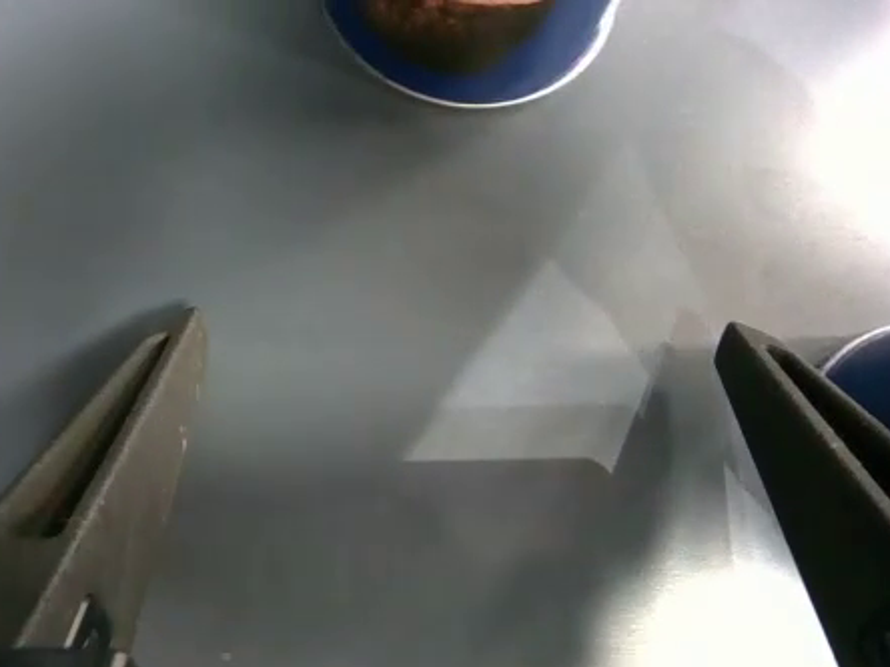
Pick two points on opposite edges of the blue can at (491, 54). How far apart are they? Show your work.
Real size ~ 5.4 cm
Opposite edges: (353, 54), (596, 54)
Size in the image = 596 - 353 = 243 px
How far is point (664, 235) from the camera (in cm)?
14.3
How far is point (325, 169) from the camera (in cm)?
14.4
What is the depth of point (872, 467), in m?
0.09
